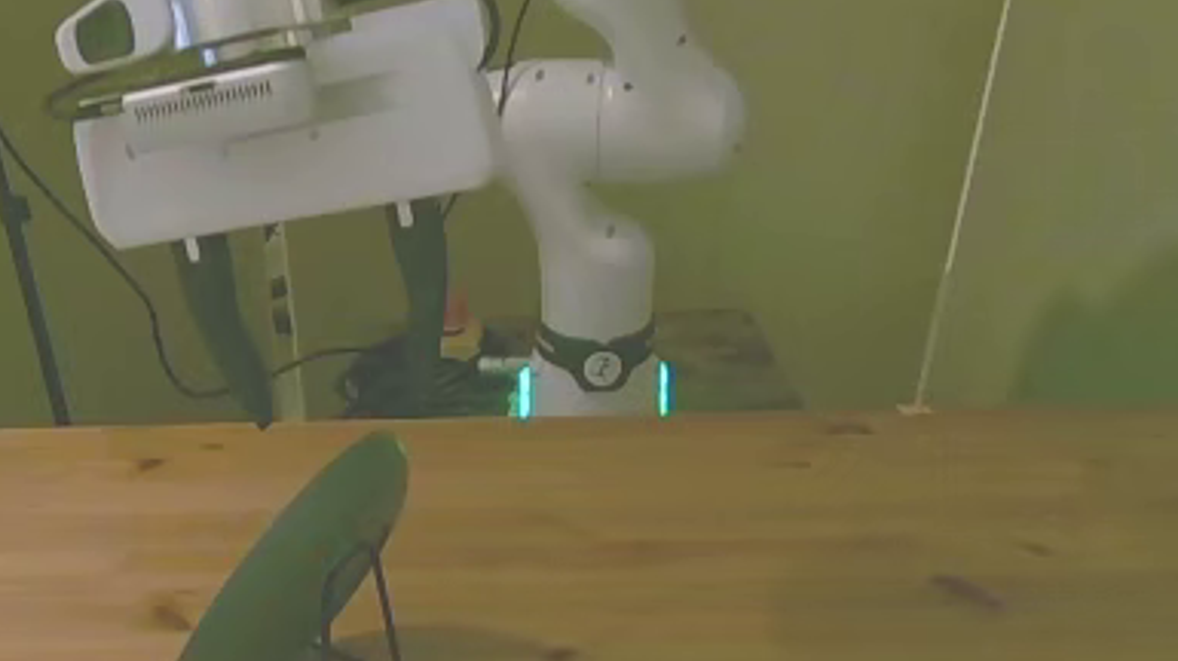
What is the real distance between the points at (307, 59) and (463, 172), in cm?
8.3
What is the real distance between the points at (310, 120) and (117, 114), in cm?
9.5
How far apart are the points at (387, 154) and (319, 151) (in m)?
0.03
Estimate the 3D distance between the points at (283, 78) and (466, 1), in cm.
8.5
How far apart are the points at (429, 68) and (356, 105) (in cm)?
3.7
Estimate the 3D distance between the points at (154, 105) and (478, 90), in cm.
15.0
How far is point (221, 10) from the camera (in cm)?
48.6
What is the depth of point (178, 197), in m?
0.55
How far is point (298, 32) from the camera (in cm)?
51.0
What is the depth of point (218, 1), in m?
0.48
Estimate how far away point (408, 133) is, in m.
0.51
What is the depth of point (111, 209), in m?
0.56
